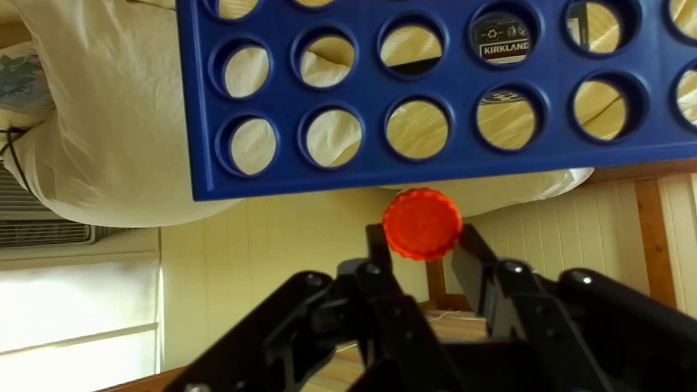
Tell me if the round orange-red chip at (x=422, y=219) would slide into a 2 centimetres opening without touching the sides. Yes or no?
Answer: No.
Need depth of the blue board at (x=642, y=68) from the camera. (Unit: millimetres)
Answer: Approximately 145 millimetres.
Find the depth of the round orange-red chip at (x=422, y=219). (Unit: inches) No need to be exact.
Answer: Approximately 6 inches.
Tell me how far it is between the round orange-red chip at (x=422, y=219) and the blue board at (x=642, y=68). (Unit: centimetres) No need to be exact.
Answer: Approximately 10 centimetres.
